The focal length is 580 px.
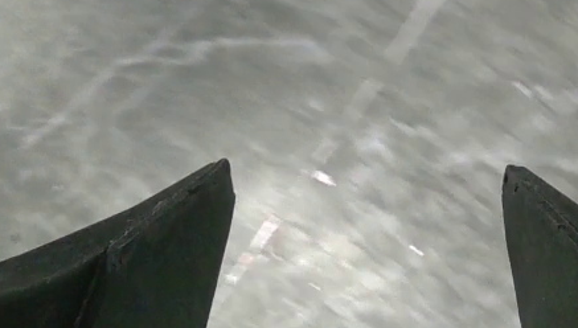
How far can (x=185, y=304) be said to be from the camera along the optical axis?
12.3 cm

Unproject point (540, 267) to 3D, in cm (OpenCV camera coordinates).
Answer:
(4.8, 2.0, 10.5)

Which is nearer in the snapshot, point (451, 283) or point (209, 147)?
point (451, 283)

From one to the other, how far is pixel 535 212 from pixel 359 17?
0.773 ft

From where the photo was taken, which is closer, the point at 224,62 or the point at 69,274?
the point at 69,274

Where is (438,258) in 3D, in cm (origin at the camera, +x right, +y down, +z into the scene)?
(7.8, 5.0, 29.8)

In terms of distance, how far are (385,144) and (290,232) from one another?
77mm

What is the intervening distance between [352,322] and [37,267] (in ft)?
0.832

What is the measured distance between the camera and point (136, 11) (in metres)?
0.410

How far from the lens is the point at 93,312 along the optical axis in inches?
3.47

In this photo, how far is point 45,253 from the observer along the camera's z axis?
98mm

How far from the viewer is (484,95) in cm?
28.6

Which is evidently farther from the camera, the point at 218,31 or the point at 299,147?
the point at 218,31

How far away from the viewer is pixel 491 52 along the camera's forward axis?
0.285 m

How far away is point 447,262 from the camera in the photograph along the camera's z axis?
11.62 inches

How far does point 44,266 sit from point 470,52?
9.84 inches

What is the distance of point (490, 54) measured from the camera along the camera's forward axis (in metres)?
0.285

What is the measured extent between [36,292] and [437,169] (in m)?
0.248

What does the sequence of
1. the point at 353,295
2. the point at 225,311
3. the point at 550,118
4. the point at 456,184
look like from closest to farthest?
the point at 550,118 < the point at 456,184 < the point at 353,295 < the point at 225,311

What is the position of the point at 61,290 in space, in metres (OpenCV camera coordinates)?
(-0.028, 0.016, 0.080)

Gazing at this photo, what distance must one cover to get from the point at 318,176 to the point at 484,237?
101 millimetres

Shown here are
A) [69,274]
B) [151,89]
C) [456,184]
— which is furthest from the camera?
[151,89]

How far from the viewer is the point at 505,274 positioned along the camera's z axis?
28.0 centimetres
